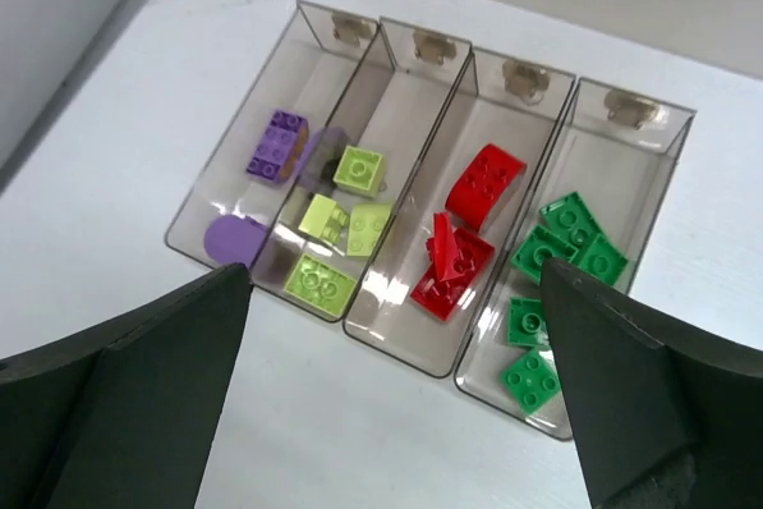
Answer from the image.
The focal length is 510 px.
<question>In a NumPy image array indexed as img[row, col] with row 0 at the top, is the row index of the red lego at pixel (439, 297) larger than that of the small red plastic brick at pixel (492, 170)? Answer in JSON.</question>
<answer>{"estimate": "yes"}</answer>
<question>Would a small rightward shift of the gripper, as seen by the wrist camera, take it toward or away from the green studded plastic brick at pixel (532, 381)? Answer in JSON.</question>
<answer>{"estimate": "toward"}</answer>
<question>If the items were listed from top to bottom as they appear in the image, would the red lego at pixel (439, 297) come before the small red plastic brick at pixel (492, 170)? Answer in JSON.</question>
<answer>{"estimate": "no"}</answer>
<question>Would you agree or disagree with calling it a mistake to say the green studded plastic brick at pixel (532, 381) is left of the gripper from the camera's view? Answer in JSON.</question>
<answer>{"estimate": "agree"}</answer>
